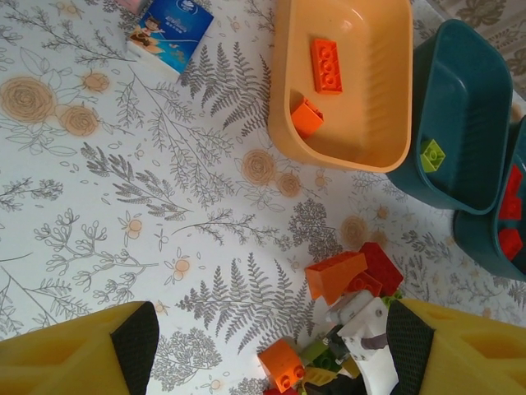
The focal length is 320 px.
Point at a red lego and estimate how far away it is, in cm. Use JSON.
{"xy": [382, 271], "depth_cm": 38.7}
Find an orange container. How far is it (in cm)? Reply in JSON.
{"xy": [364, 133], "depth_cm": 40.9}
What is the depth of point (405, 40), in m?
0.380
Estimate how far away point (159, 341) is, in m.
0.294
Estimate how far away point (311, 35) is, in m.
0.390
